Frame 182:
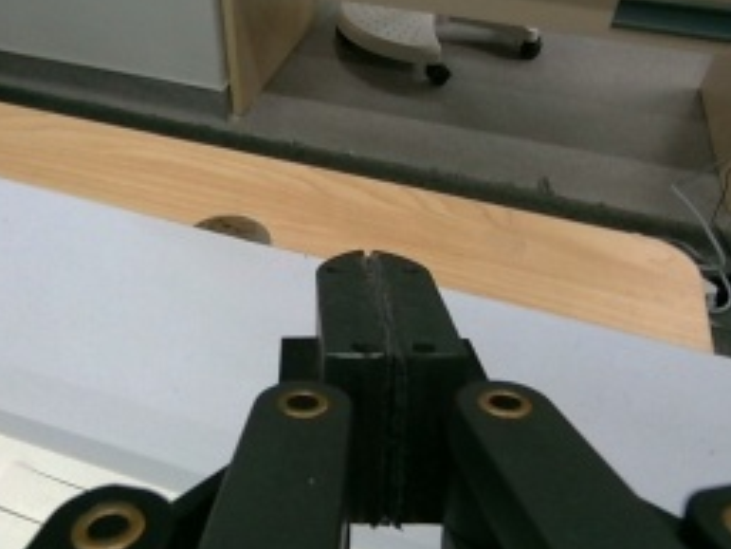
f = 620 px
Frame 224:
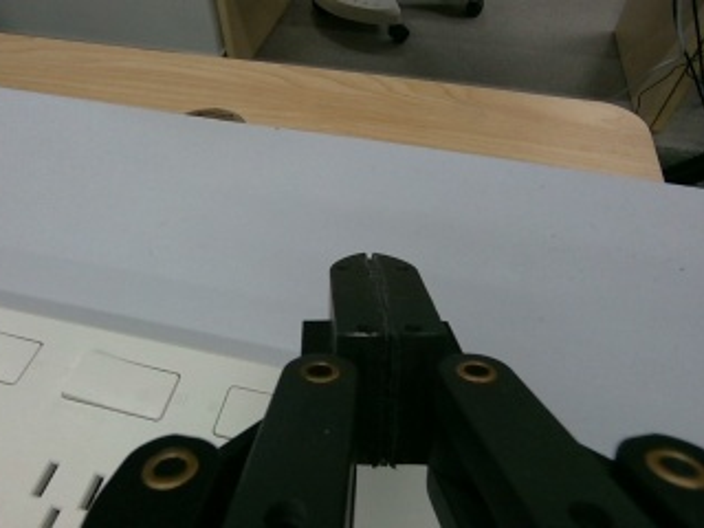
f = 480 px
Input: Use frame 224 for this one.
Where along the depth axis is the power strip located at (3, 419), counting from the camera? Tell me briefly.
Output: Somewhere near 0.4ft.
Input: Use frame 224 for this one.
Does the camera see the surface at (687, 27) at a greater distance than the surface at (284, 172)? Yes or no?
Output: Yes
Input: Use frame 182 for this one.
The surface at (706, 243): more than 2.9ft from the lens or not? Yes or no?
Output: Yes
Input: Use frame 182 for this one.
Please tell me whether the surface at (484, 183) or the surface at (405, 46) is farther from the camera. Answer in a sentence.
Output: It would be the surface at (405, 46).
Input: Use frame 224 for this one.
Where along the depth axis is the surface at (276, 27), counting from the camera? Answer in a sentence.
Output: Its depth is about 5.5ft.
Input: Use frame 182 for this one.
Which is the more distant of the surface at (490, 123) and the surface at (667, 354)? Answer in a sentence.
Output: That would be the surface at (490, 123).
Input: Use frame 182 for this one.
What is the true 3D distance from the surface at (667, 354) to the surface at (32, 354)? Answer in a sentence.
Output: My estimate is 0.9ft.
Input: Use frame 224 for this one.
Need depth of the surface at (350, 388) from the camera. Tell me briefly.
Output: Maybe 0.2ft.
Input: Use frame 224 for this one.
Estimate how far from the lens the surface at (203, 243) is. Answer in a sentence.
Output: I'd say 0.6ft.
